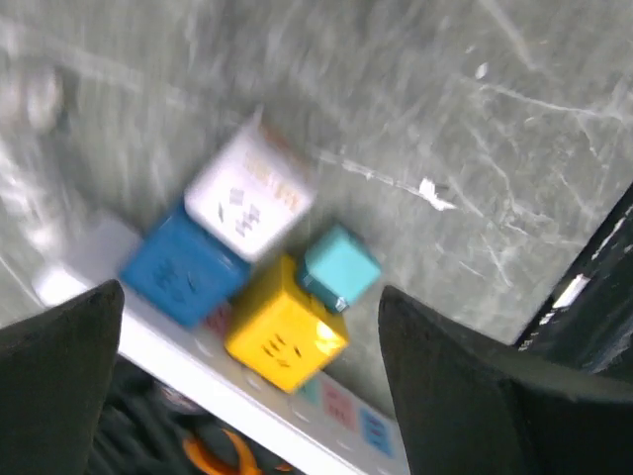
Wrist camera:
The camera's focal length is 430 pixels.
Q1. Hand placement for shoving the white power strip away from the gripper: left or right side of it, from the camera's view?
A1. left

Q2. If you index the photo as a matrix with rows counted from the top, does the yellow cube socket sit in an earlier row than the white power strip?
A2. yes

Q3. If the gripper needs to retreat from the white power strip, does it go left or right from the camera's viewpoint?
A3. left

